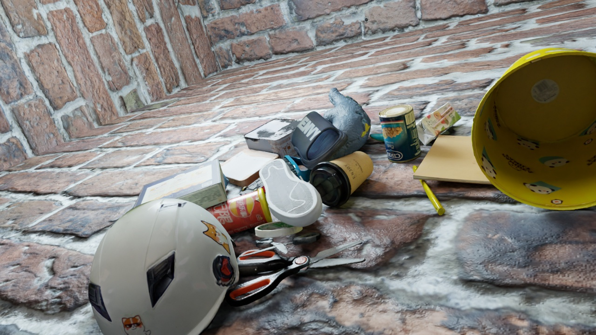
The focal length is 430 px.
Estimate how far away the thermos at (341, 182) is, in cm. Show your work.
Edges: (318, 192), (370, 158)
Actual size parallel to the image plane ≈ 12.5 cm
Apparent size = √((370 − 318)² + (192 − 158)²) = 62 px
Depth = focal length × actual size / apparent size = 430 × 12.5 / 62 = 86.7 cm
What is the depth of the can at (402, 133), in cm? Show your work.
Edges: (394, 105), (405, 162)
Actual size parallel to the image plane ≈ 12.7 cm
Apparent size = √((405 − 394)² + (162 − 105)²) = 58 px
Depth = focal length × actual size / apparent size = 430 × 12.7 / 58 = 94.2 cm
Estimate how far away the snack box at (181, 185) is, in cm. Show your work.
Edges: (135, 206), (223, 174)
Actual size parallel to the image plane ≈ 19.5 cm
Apparent size = √((223 − 135)² + (206 − 174)²) = 94 px
Depth = focal length × actual size / apparent size = 430 × 19.5 / 94 = 89.2 cm
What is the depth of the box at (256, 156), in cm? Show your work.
Edges: (221, 167), (298, 121)
Actual size parallel to the image plane ≈ 24.5 cm
Apparent size = √((298 − 221)² + (167 − 121)²) = 90 px
Depth = focal length × actual size / apparent size = 430 × 24.5 / 90 = 117.1 cm
